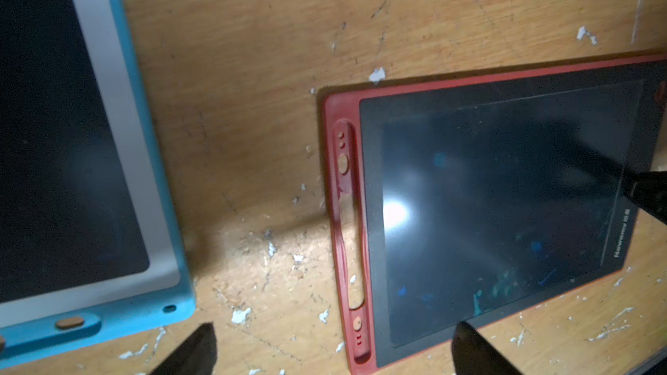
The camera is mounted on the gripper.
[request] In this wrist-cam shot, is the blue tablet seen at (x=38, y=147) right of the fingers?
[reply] no
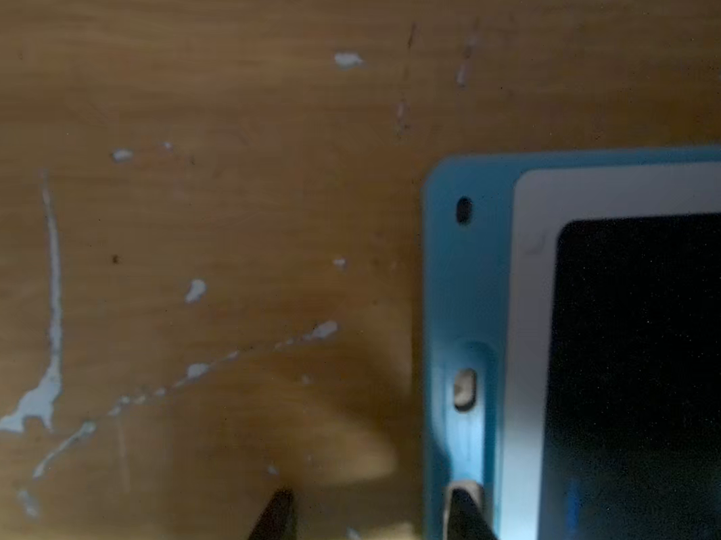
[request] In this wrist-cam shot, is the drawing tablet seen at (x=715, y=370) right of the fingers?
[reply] yes
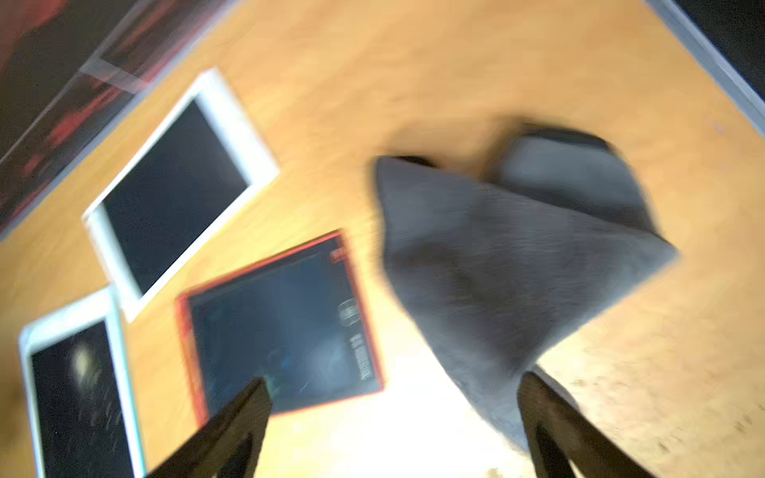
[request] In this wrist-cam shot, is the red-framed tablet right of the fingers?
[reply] no
